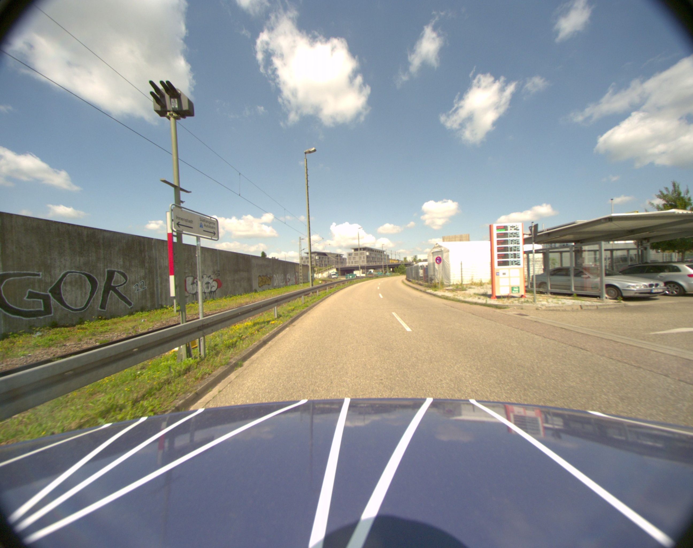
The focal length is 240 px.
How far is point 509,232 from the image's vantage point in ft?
37.4

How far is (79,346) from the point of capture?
7.19 m

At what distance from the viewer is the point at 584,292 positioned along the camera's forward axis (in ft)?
36.0

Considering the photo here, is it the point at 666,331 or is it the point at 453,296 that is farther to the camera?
the point at 453,296

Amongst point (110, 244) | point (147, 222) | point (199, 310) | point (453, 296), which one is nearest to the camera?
point (147, 222)

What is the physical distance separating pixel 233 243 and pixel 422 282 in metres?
23.3

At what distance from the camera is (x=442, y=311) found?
10387mm

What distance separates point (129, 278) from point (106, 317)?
2.07 meters

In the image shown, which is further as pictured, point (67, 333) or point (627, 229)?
point (627, 229)

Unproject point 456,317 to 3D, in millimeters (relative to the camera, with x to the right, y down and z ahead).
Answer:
(3934, 1481, 8807)

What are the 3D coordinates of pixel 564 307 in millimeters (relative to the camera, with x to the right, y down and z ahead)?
(8009, 1153, 9011)

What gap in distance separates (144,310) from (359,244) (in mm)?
36756

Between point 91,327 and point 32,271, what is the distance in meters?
2.57

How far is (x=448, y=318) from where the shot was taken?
8.80m

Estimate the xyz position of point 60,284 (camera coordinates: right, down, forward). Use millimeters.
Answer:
(-10873, 300, 9213)

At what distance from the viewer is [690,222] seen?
9962 mm

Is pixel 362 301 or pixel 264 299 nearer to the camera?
pixel 362 301

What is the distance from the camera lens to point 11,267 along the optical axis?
7932 millimetres

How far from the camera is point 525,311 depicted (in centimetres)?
937

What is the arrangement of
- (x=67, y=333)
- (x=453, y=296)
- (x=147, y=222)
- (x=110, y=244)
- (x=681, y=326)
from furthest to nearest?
(x=453, y=296), (x=110, y=244), (x=67, y=333), (x=681, y=326), (x=147, y=222)

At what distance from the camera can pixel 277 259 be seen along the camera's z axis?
3334 cm

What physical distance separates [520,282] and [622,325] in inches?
188

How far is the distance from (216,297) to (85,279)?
9173 millimetres
